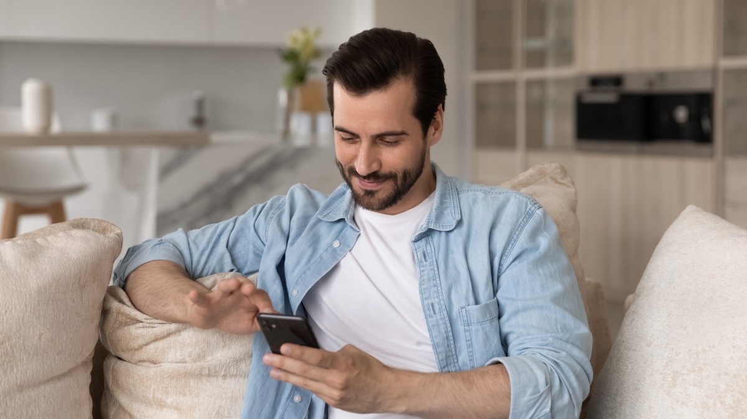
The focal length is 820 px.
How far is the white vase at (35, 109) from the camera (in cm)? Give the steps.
Edges: (36, 78), (37, 134)
True span ~ 24.1 cm
Apparent span = sqrt((37 - 36)**2 + (134 - 78)**2) = 56 px
Distance from the camera = focal length * true span / apparent span = 820 * 24.1 / 56 = 352.9 cm
